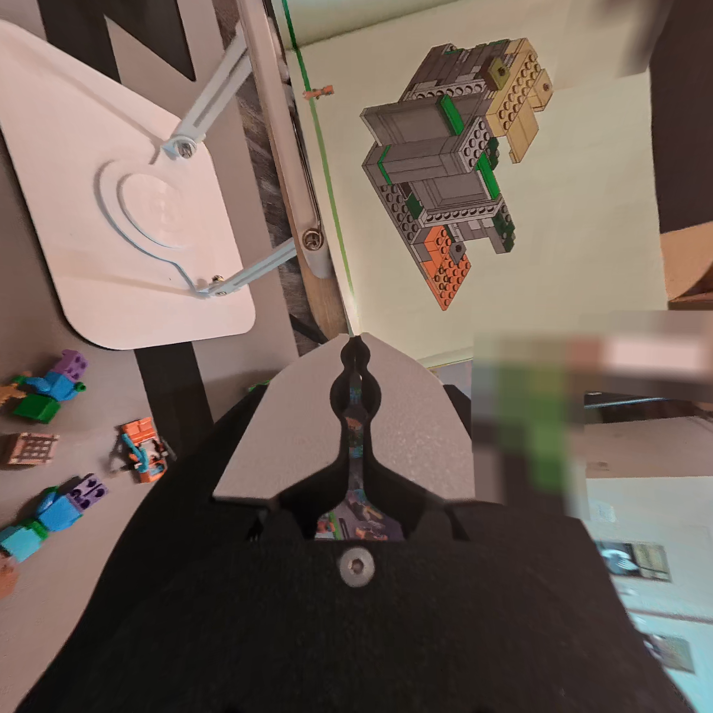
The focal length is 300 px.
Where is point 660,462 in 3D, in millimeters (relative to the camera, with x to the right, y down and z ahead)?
(3748, 1306, 3684)

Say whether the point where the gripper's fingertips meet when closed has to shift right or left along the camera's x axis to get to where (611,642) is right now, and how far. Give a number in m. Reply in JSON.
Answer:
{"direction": "right", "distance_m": 0.038}

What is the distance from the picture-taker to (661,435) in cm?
423.6

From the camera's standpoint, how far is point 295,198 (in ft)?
0.51

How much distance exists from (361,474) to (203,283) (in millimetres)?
236

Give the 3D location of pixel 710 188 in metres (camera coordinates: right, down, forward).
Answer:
(0.192, -0.091, 0.162)

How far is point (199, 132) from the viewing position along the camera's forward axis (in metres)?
0.27

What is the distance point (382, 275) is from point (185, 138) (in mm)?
254

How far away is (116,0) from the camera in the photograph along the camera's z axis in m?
0.28

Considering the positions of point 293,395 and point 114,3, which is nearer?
point 293,395

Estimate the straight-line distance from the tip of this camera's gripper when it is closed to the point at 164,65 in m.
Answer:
0.39

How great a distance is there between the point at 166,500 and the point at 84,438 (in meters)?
0.19

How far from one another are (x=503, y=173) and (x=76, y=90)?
316mm

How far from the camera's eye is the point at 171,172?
0.28 metres

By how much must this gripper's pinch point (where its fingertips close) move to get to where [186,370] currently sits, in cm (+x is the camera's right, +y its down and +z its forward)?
(-14.8, 2.1, 11.7)

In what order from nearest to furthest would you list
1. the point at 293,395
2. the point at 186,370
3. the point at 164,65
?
the point at 293,395, the point at 186,370, the point at 164,65

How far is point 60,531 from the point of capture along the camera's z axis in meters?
0.17

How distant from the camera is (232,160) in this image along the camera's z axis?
1.202 feet

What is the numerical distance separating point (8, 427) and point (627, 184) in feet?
1.18

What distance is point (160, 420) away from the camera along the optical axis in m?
0.23

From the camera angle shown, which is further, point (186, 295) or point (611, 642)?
point (186, 295)

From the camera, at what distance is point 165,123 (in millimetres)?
289

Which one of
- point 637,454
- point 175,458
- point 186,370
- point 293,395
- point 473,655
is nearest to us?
point 473,655

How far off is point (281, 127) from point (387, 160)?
58mm

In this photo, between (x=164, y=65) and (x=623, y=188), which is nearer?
(x=623, y=188)

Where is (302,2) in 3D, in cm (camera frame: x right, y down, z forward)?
(-2.8, -17.9, 15.2)

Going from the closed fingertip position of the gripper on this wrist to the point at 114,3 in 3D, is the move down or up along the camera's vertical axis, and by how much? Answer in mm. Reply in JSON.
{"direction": "up", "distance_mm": 314}
